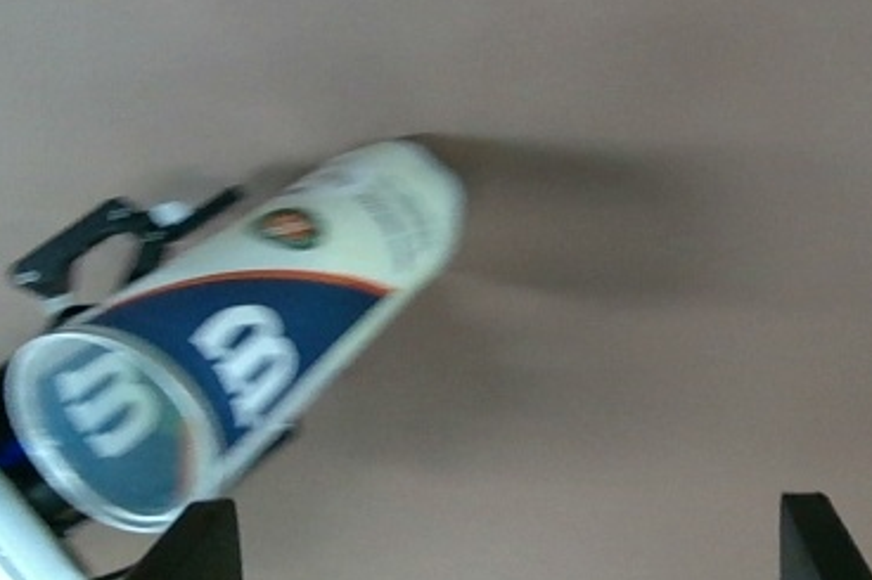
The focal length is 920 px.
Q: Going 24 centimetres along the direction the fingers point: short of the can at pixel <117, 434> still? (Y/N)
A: N
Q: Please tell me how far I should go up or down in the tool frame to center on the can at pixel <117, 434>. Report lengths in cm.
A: 5.7 centimetres down
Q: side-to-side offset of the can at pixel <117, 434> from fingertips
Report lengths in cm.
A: 15.9 centimetres left
